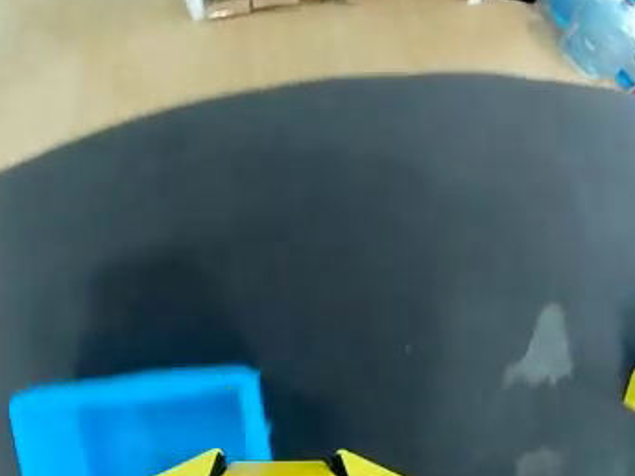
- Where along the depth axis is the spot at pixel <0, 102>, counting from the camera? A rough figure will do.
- 1.2 m.
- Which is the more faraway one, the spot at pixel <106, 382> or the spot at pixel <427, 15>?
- The spot at pixel <427, 15>.
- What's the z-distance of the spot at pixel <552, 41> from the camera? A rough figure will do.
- 1.3 m.
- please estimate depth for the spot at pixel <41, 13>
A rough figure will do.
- 1.4 m.
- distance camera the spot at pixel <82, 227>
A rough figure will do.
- 0.3 m.
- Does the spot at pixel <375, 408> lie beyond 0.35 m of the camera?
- No.
